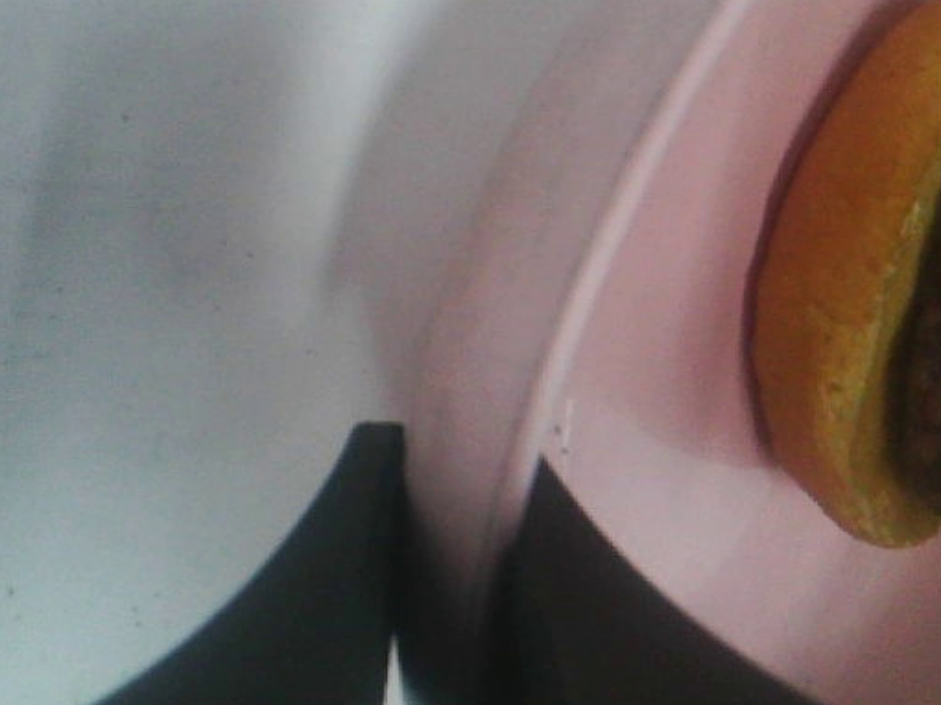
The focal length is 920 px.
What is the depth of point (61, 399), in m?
0.138
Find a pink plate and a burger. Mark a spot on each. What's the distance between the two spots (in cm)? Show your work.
Pink plate: at (655, 397), depth ~ 14.3 cm
Burger: at (851, 303), depth ~ 13.5 cm
Offset across the image ~ 3.0 cm
Depth offset = 14.3 - 13.5 = 0.8 cm
Distance = sqrt(offset across the image**2 + depth offset**2) = sqrt(3.0**2 + 0.8**2) = 3.1 cm
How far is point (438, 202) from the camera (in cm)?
17.7
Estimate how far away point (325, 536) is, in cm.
8.7
